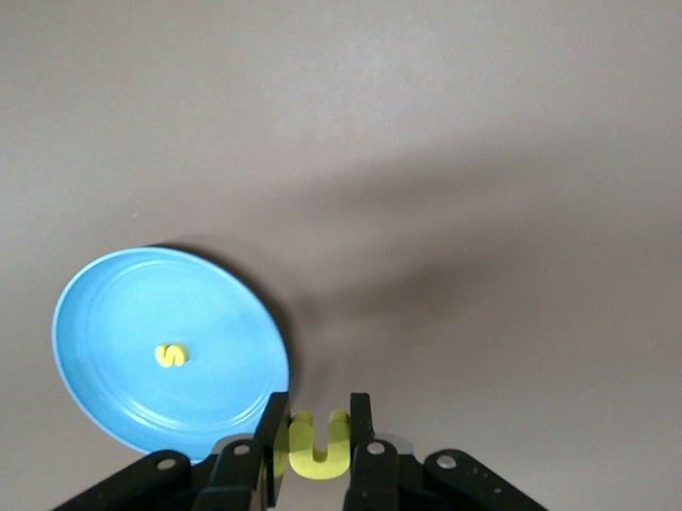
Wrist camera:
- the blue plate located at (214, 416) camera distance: 36.4 cm
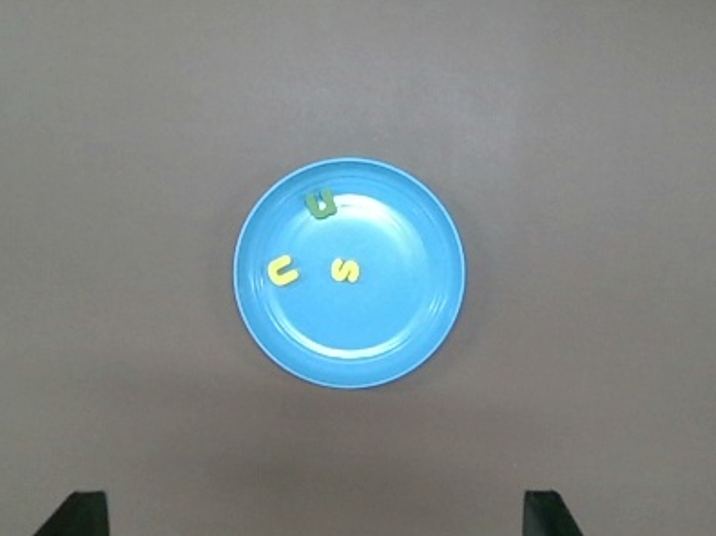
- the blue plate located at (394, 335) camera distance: 62.2 cm
